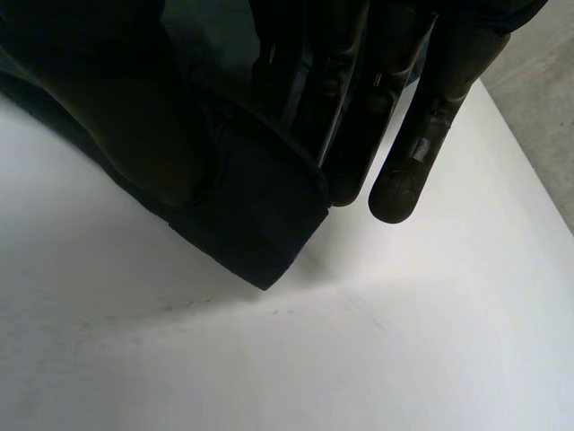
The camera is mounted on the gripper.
depth reading for the cloth at (259, 216) - 10.9 cm
depth reading for the spot at (264, 378) - 11.7 cm
depth reading for the spot at (331, 270) - 15.8 cm
